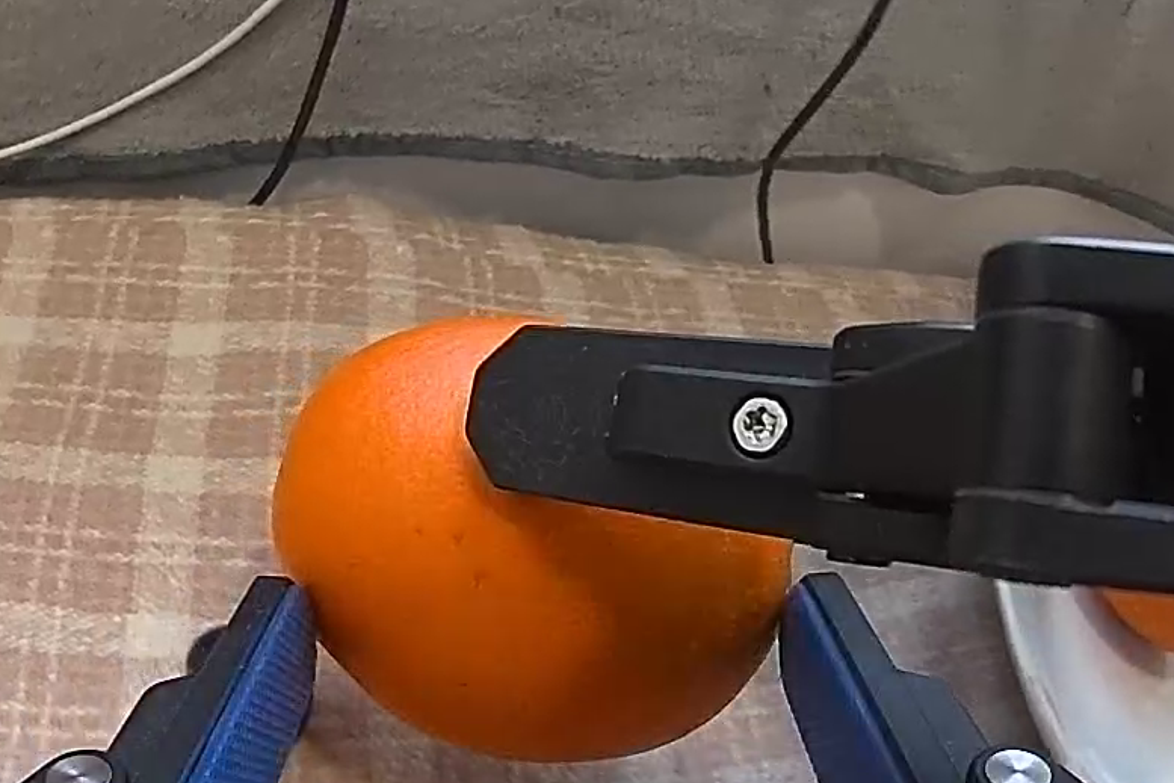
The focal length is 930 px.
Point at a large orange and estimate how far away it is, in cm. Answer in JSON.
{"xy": [511, 625], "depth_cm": 10.8}
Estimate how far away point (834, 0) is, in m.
0.254
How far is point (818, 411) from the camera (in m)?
0.077
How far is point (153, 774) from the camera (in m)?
0.075
